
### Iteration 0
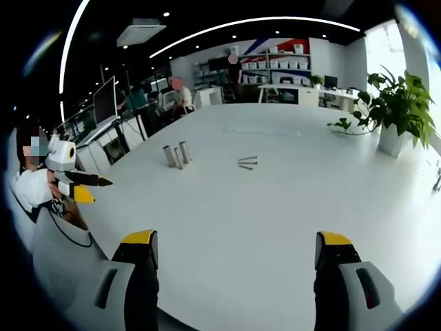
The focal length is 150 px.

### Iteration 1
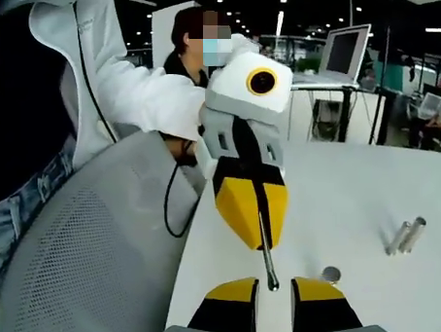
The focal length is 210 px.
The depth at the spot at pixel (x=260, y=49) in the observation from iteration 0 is 405 cm.
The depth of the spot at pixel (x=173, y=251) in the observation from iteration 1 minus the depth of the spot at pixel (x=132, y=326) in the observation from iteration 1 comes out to 12 cm.
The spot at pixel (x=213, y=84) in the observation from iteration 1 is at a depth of 17 cm.
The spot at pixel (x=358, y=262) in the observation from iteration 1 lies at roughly 21 cm from the camera.
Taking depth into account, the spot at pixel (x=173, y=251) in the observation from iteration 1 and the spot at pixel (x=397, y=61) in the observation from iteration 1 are 196 cm apart.
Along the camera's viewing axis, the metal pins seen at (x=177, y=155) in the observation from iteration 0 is 37 cm out.
